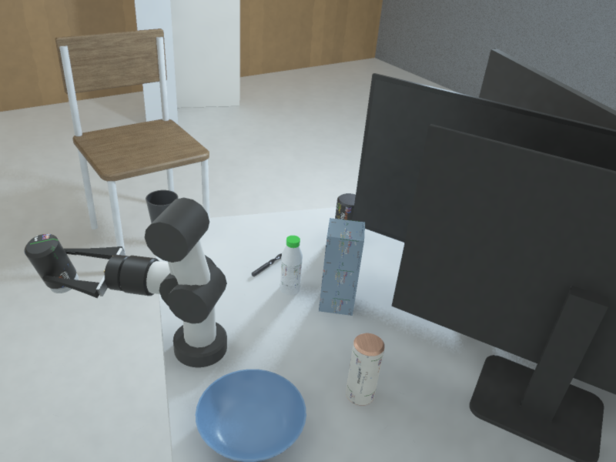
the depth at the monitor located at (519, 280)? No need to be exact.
About 0.90 m from the camera.
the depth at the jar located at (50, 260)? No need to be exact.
About 1.01 m from the camera.
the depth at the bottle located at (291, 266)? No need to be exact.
About 1.17 m from the camera.
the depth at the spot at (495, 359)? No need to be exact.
About 1.08 m from the camera.
